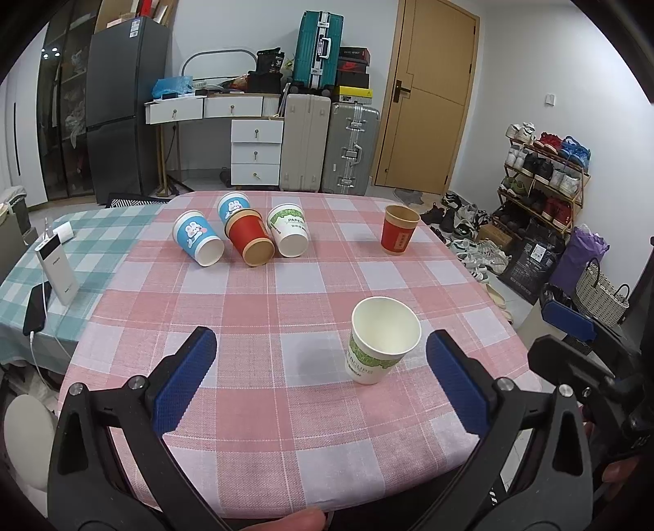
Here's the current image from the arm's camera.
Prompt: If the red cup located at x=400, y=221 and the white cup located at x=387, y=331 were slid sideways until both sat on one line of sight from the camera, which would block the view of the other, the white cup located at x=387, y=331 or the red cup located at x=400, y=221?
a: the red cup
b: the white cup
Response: b

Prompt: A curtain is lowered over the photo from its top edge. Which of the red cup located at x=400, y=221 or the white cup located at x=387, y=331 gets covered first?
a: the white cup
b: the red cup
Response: b

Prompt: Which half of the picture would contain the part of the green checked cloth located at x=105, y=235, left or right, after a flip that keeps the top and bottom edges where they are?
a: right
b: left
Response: a

